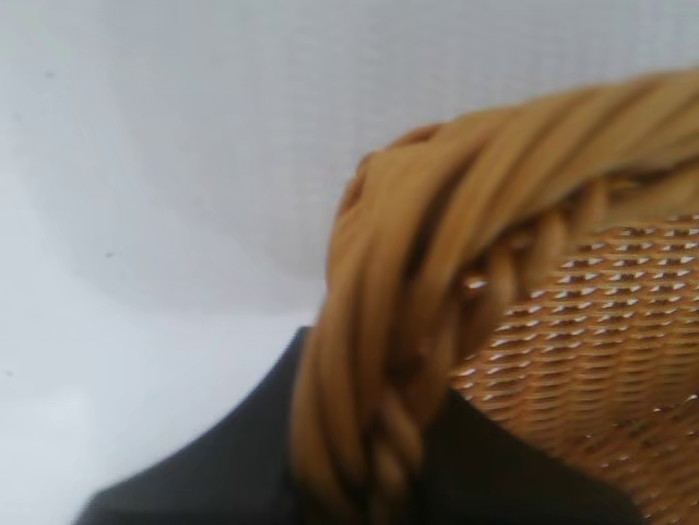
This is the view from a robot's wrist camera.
Is point (437,25) further away from the camera than point (87,28)?
[1] Yes [2] No
[1] Yes
Checking: how far is point (11,21) from my camera right now?
[1] 0.285 metres [2] 0.189 metres [3] 0.431 metres [4] 0.125 metres
[2] 0.189 metres
distance camera point (4,465)
[1] 0.455 metres [2] 0.125 metres [3] 0.238 metres
[3] 0.238 metres
At what distance from the camera does point (91,385) appear?
[1] 0.367 metres [2] 0.237 metres
[2] 0.237 metres
Is point (12,352) nearer than 0.3 metres to the camera or not?
[1] No [2] Yes
[2] Yes
Calculate the distance from point (12,352) to point (437,25).
[1] 0.213 metres [2] 0.361 metres
[1] 0.213 metres
How far apart, point to point, are point (87,28) and point (4,465)?
[1] 0.781 metres [2] 0.180 metres [3] 0.294 metres [4] 0.479 metres
[2] 0.180 metres
Any idea how far point (11,21) is from point (70,365)?
[1] 0.131 metres [2] 0.281 metres
[1] 0.131 metres
